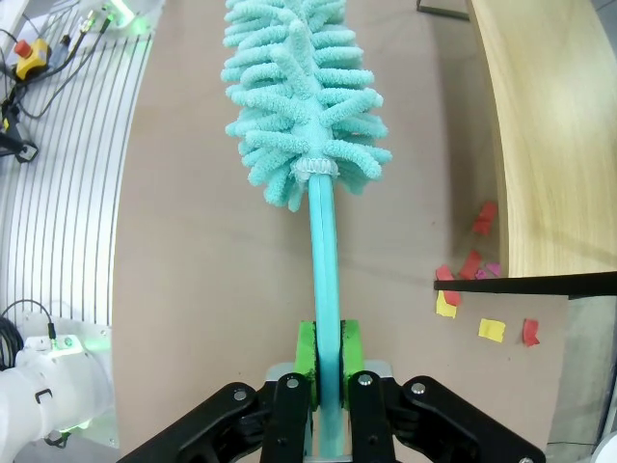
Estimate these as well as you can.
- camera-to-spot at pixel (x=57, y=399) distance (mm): 380
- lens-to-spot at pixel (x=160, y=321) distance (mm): 386
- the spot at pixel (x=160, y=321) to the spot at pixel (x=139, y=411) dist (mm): 130
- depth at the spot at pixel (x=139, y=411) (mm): 375
